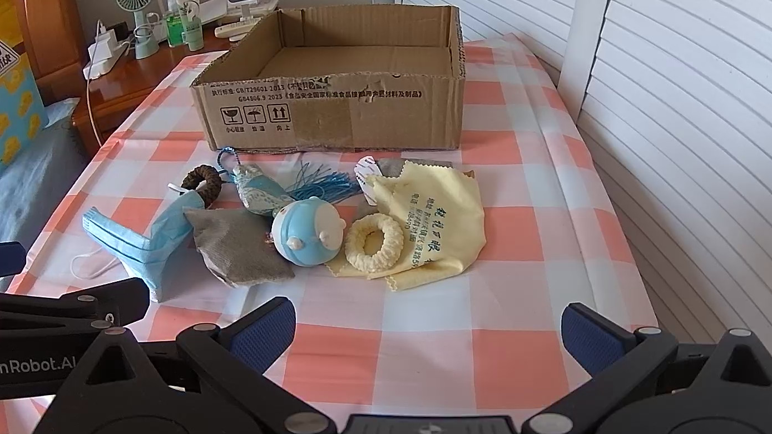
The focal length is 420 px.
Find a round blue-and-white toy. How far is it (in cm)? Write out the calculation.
Pixel: (309, 229)
Edge pixels: (273, 242), (345, 222)
Span in pixels = sqrt((345 - 273)^2 + (242 - 222)^2) = 75 px
Real span: about 5.1 cm
Depth = focal length * real span / span in pixels = 420 * 5.1 / 75 = 28.6 cm
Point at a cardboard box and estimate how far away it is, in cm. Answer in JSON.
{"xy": [352, 76], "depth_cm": 33.1}
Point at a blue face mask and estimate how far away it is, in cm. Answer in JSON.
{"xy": [142, 254], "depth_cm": 23.3}
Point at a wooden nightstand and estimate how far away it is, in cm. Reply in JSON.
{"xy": [117, 91], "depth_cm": 62.3}
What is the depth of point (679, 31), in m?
0.325
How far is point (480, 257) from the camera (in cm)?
29.6
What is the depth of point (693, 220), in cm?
37.1
